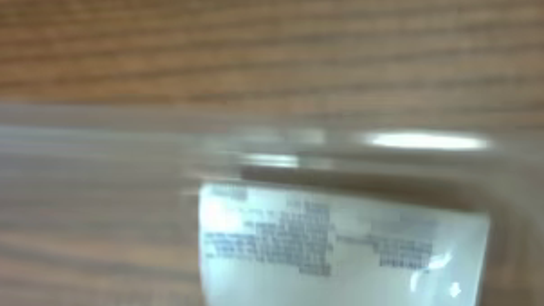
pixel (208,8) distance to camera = 215mm.
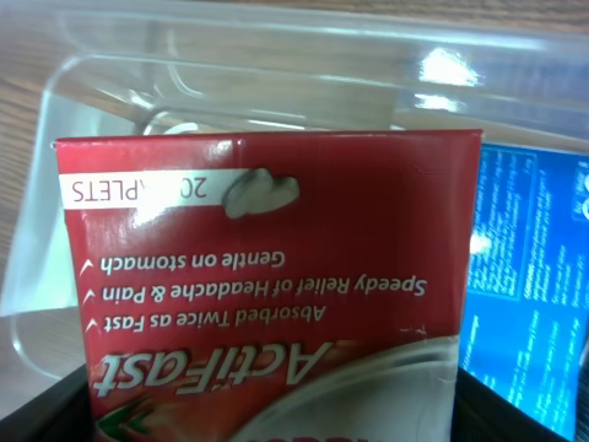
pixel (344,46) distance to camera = 193mm.
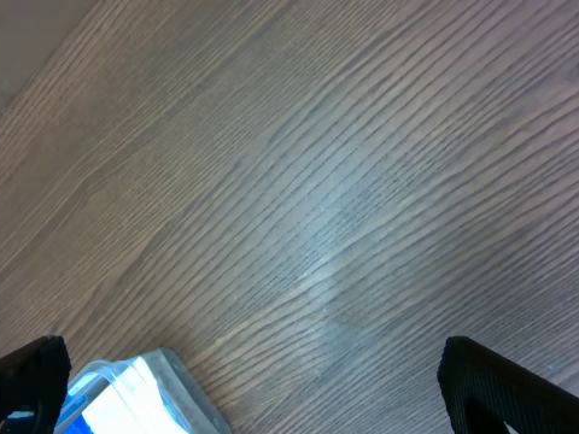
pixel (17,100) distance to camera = 430mm.
